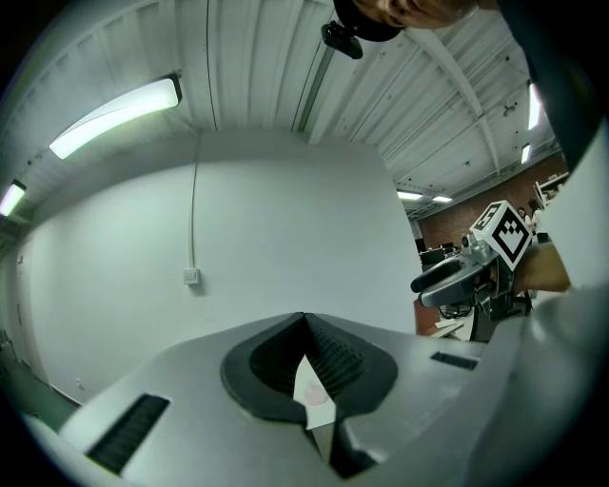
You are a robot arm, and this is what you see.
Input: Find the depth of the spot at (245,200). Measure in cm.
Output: Somewhere near 94.3 cm.
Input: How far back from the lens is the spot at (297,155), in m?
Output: 1.185 m from the camera.
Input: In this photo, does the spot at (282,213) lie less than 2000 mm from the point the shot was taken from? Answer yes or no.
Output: Yes.
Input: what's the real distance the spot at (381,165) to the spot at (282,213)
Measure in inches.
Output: Roughly 58.1 in in a straight line.
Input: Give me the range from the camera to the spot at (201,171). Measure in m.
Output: Around 0.891 m.
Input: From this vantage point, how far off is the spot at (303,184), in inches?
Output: Around 44.1 in.
